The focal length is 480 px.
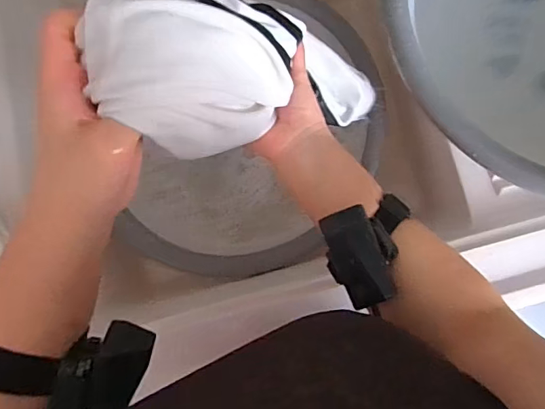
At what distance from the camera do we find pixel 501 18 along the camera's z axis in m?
0.457

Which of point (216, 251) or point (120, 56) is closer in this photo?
point (120, 56)

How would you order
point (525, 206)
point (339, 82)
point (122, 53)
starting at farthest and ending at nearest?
point (339, 82) > point (525, 206) > point (122, 53)

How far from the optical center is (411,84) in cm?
38.6

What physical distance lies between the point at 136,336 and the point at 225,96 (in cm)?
16.3

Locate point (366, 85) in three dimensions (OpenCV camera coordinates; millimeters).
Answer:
(108, -137, 523)

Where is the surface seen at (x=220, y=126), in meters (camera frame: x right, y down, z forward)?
(-0.035, -0.057, 0.344)

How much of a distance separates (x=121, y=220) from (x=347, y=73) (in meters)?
0.326

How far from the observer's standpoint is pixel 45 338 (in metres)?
0.317

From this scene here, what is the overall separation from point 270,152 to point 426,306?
0.184 meters

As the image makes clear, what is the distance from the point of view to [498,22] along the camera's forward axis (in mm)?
459

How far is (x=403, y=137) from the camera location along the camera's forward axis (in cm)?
65.9

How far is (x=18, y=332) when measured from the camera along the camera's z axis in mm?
309

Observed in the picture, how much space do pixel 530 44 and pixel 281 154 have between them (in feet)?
0.957

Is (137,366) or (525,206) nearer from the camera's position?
(137,366)

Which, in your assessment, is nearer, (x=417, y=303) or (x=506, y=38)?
(x=417, y=303)

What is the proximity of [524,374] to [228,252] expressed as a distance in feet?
1.563

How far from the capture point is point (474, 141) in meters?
0.363

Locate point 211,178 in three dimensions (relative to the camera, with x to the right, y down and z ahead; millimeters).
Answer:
(-76, -39, 654)

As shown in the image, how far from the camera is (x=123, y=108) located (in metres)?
0.290

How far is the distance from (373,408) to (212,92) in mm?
233

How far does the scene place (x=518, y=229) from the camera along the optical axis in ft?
1.438

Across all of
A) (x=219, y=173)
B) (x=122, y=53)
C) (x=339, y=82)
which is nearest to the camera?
(x=122, y=53)
